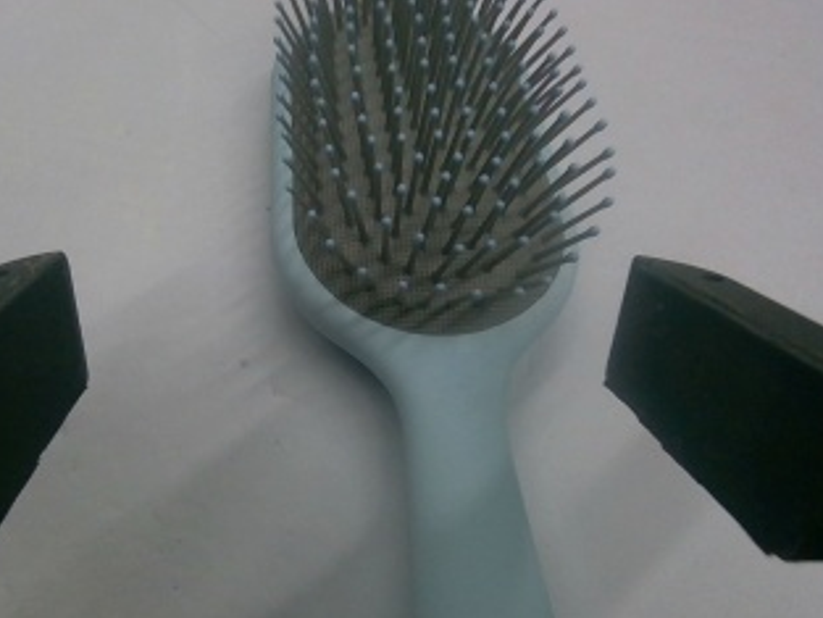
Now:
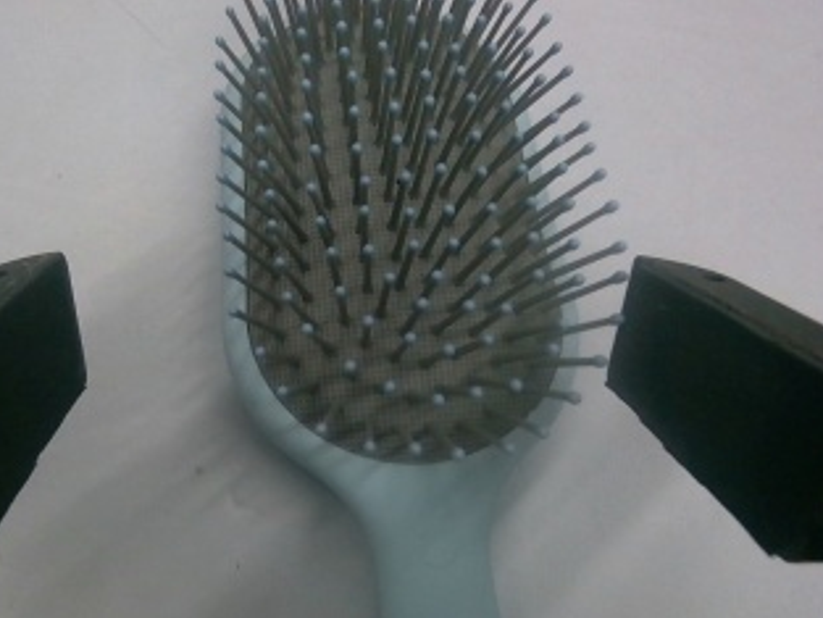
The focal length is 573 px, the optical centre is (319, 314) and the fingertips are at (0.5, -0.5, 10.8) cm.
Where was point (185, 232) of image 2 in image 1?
[237, 176]
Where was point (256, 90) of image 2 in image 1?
[307, 52]
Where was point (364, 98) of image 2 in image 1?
[396, 57]
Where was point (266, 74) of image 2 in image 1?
[316, 41]
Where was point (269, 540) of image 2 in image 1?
[305, 423]
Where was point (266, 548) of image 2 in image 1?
[303, 429]
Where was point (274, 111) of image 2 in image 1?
[319, 68]
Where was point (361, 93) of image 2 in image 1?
[394, 53]
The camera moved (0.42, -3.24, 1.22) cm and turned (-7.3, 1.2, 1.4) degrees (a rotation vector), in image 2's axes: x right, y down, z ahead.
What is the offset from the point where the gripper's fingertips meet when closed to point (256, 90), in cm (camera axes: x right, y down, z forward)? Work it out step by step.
Same point in image 1: (307, 52)
Lens distortion: small
Corrected for the turn = (307, 52) rotated by (7.3, -1.2, -1.4) degrees = (286, -42)
Disparity in y = -42 - 90 = -132 px
Pixels from centre = -42 - 314 = -356 px
Depth = (focal length * move down - pixels from centre * move ahead) / disparity = (573 * (-3.24) - (-356) * 1.22) / (-132) = (-1856.52 - (-434.32)) / (-132) = -1422.2 / (-132) = 10.8 cm
Right of the camera = (x - centre x) * depth / focal length = (256 - 319) * 10.8 / 573 = -1.2 cm
Down from the camera = (y - centre y) * depth / focal length = (90 - 314) * 10.8 / 573 = -4.2 cm
Offset = (right, down, depth) - fingertips = (-1.2, -4.2, 10.8) - (0.5, -0.5, 10.8) = (-1.7, -3.7, 0.0) cm
Is that point where the fingertips would close? no
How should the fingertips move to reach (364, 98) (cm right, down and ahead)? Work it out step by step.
Same point in image 1: (396, 57)
Lens distortion: small
Corrected for the turn = (396, 57) rotated by (7.3, -1.2, -1.4) degrees = (381, -38)
Disparity in y = -38 - 98 = -136 px
Pixels from centre = -38 - 314 = -352 px
Depth = (focal length * move down - pixels from centre * move ahead) / disparity = (573 * (-3.24) - (-352) * 1.22) / (-136) = (-1856.52 - (-429.44)) / (-136) = -1427.08 / (-136) = 10.5 cm
Right of the camera = (x - centre x) * depth / focal length = (364 - 319) * 10.5 / 573 = 0.8 cm
Down from the camera = (y - centre y) * depth / focal length = (98 - 314) * 10.5 / 573 = -4.0 cm
Offset = (right, down, depth) - fingertips = (0.8, -4.0, 10.5) - (0.5, -0.5, 10.8) = (0.3, -3.5, -0.3) cm
Is that point where the fingertips would close? no
